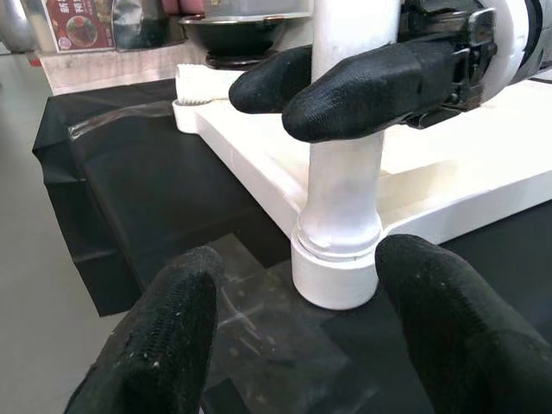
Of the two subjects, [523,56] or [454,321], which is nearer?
[454,321]

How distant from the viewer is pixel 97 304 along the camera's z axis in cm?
87.9

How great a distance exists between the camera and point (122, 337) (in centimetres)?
6.4

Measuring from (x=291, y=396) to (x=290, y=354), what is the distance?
21mm

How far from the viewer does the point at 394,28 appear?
0.130 metres

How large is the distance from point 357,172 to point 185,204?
179 millimetres

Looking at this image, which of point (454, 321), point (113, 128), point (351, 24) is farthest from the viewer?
point (113, 128)

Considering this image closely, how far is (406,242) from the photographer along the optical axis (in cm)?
9.5

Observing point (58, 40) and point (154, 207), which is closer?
point (154, 207)

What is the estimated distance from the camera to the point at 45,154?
0.648m

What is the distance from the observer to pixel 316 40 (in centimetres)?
13.7

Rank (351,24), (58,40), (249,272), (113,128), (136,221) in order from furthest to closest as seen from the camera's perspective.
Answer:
(58,40), (113,128), (136,221), (249,272), (351,24)

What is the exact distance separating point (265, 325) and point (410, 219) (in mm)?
105

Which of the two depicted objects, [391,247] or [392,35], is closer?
[391,247]

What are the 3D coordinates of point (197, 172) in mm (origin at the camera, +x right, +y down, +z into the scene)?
(-80, -36, 346)

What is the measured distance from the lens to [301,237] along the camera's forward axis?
0.629 ft

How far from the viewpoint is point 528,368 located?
55 mm

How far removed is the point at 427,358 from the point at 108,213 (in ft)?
0.927

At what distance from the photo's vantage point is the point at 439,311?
72 millimetres

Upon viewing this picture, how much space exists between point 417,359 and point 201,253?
5.9 centimetres

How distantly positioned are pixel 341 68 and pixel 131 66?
1.232m

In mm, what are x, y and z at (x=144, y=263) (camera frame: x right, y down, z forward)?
(-92, 38, 240)

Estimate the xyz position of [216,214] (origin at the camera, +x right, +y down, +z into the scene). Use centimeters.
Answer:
(-5.1, 0.5, 28.4)
